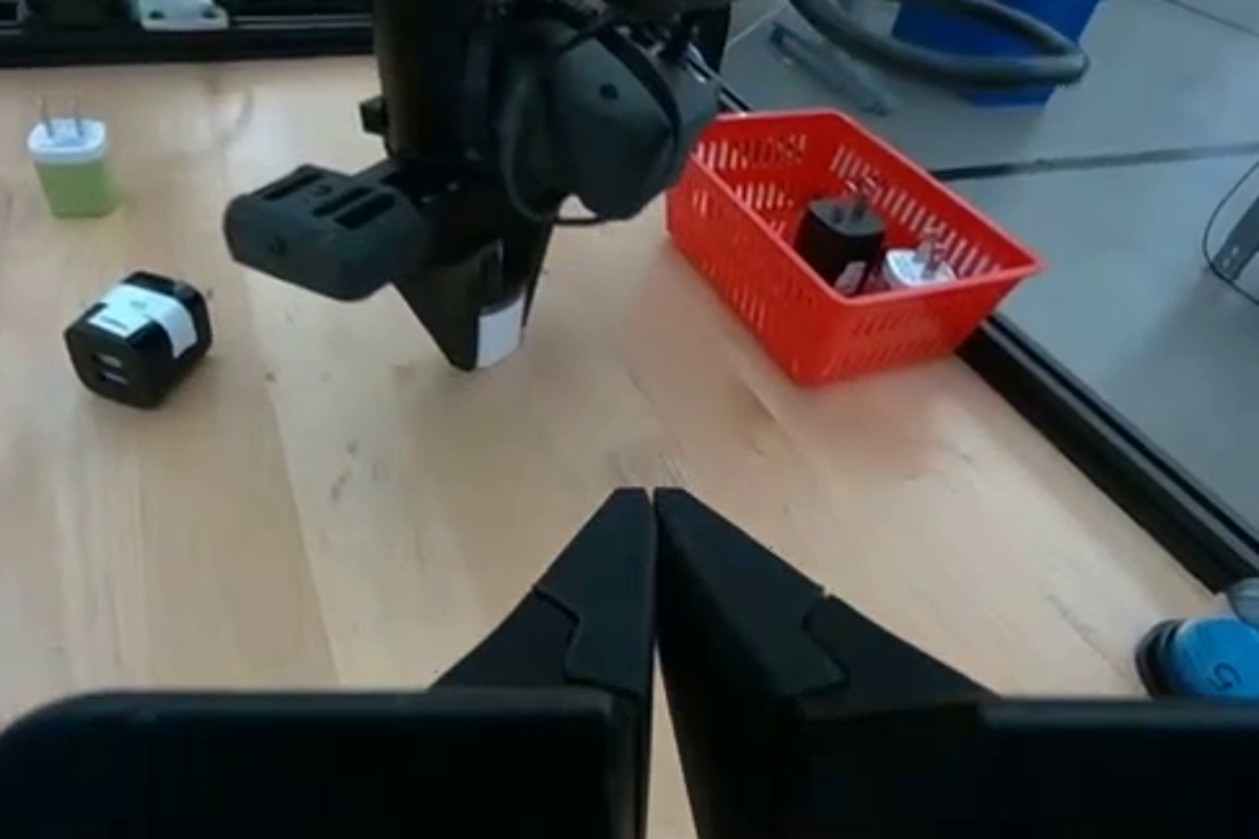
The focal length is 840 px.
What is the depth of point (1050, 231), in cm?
226.8
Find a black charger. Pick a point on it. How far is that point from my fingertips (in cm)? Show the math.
Where the fingertips would meet: at (648, 519), depth: about 10.9 cm
Black charger: at (138, 343), depth: about 28.6 cm
Forward = object depth - fingertip depth = 28.6 - 10.9 = 17.7 cm
Right of the fingertips: about -15.8 cm
Down from the fingertips: about -3.0 cm
Total distance = sqrt(forward^2 + right^2 + down^2) = sqrt(17.7^2 + (-15.8)^2 + (-3.0)^2) = 23.9 cm
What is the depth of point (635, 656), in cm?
6.3
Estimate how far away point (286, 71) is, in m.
0.525
